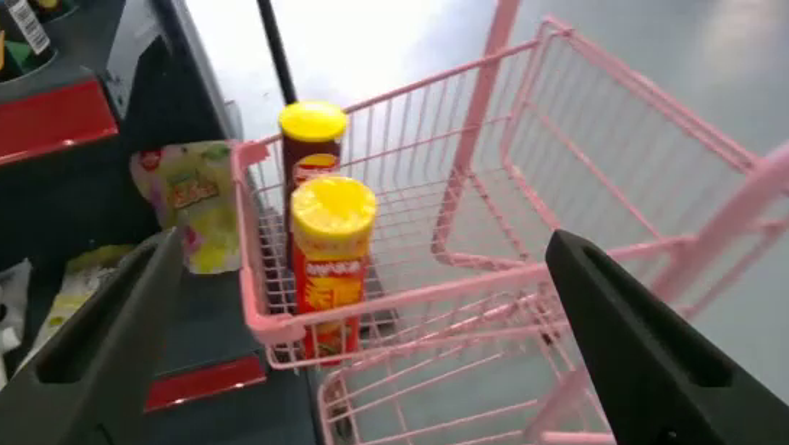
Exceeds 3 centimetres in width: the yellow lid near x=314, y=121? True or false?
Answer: True.
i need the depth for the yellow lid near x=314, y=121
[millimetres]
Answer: Around 472 millimetres.
